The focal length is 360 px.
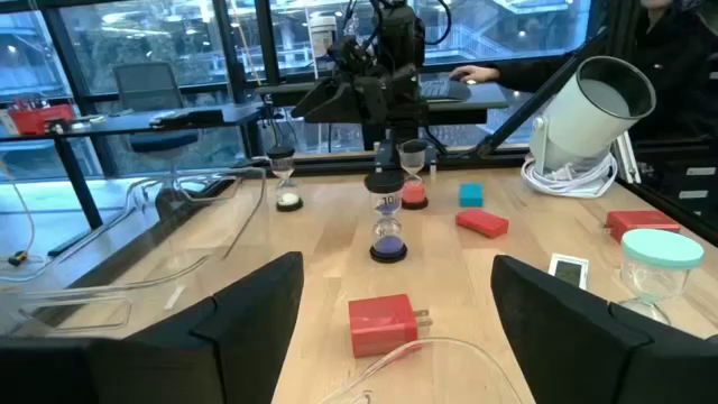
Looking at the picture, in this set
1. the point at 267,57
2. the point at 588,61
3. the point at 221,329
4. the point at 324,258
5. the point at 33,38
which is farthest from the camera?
the point at 33,38

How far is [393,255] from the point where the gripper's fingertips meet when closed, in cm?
32.8

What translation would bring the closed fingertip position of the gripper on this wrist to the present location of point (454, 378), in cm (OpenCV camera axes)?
(6.1, 11.4, 16.8)

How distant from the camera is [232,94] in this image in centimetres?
325.4

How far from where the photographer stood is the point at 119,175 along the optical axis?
3736 millimetres

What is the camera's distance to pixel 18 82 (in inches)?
136.57

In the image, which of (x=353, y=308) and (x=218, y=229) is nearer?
(x=353, y=308)

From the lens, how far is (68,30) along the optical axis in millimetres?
3306

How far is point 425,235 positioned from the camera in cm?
49.0

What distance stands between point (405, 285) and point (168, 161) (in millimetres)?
3754

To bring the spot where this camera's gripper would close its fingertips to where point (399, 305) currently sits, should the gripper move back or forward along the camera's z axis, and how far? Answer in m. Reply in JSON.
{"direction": "forward", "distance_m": 0.212}

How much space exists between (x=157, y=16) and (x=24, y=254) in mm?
2225

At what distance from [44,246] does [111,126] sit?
1103 mm

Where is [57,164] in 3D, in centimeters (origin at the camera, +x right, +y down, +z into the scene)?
(-303.9, -41.2, 358.2)

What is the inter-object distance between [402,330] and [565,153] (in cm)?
41.8

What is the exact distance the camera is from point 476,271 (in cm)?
40.3

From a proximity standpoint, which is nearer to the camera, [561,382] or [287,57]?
[561,382]

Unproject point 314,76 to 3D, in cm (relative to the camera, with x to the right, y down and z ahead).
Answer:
(-16.0, -43.3, 121.9)

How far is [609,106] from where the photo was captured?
51.5 centimetres

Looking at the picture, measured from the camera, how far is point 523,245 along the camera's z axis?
44.5 centimetres

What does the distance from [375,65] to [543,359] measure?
53.8cm

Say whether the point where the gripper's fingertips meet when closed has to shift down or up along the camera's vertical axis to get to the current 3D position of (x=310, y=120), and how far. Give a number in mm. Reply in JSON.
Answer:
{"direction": "up", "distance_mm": 140}

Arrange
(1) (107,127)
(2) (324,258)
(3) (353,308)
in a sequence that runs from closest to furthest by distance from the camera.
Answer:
(3) (353,308) < (2) (324,258) < (1) (107,127)

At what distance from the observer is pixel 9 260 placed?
7.685ft

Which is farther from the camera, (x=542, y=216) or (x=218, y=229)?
(x=218, y=229)

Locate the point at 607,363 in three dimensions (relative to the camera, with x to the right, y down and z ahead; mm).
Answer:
(43, 27, 63)

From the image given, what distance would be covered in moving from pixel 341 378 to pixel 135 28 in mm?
4023
